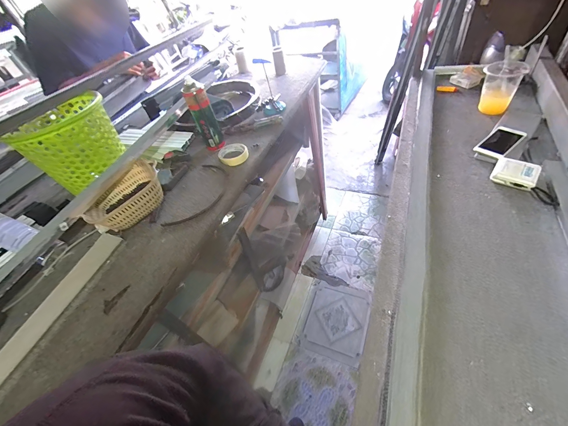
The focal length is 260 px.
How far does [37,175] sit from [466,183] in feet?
4.41

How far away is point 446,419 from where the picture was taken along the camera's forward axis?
414 millimetres

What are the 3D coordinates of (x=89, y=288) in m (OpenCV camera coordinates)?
(-0.421, 0.165, 0.567)

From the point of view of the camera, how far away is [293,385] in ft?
4.13

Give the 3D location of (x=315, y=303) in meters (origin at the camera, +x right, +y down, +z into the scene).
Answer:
(0.188, 0.533, 1.540)

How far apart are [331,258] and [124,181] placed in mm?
1309

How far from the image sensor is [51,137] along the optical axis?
58.2cm

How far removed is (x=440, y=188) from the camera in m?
0.73

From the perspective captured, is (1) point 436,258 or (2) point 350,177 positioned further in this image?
(2) point 350,177

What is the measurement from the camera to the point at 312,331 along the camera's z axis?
142.7 cm

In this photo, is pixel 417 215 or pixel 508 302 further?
pixel 417 215

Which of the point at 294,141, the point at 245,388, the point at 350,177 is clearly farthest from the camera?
the point at 350,177

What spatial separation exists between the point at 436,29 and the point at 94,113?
1.51 m

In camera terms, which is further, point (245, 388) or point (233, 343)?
point (233, 343)

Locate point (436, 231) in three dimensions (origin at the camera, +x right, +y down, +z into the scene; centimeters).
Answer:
(37.2, 4.6, 63.7)

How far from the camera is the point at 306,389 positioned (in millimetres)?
1247

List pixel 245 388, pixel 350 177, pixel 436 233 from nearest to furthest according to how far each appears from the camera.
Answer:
1. pixel 245 388
2. pixel 436 233
3. pixel 350 177

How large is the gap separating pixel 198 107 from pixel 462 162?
31.49 inches

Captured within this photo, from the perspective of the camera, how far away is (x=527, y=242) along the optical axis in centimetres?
57.7

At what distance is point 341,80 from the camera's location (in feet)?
8.02

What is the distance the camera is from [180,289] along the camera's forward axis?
2.183 feet

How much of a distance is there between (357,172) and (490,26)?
1246 millimetres

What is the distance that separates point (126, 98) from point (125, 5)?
347 millimetres
